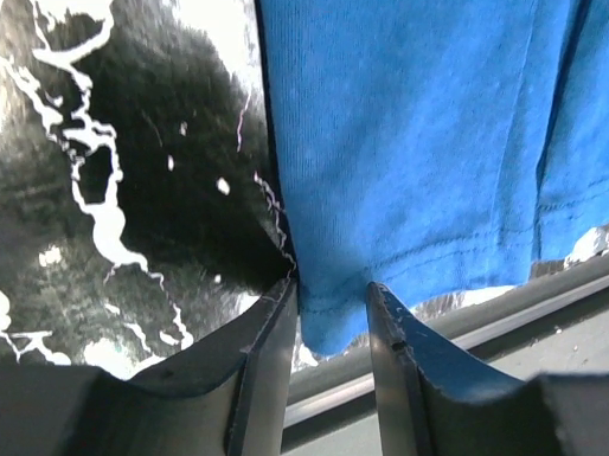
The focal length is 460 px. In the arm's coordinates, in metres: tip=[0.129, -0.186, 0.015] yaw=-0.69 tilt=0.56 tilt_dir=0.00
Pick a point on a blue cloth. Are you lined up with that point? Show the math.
Blue cloth: pixel (481, 103)
Going straight down, the gripper lands at: (328, 292)
Error right in the image ≈ 0.051 m
Error up in the image ≈ 0.056 m
Image right, in the arm's axes = (cos(yaw), sin(yaw)) = (cos(-0.69), sin(-0.69)) = (0.771, -0.637)
Image up, in the arm's axes = (-sin(yaw), cos(yaw)) = (0.637, 0.771)
Move = error right * image right + error up * image up = 0.051 * (0.771, -0.637) + 0.056 * (0.637, 0.771) = (0.075, 0.011) m
Goal = tip + move = (0.129, -0.186) + (0.075, 0.011) = (0.204, -0.175) m
Distance to move = sqrt(0.075^2 + 0.011^2) = 0.076 m
Lined up (within 0.02 m)? 0.076 >= 0.02, so no
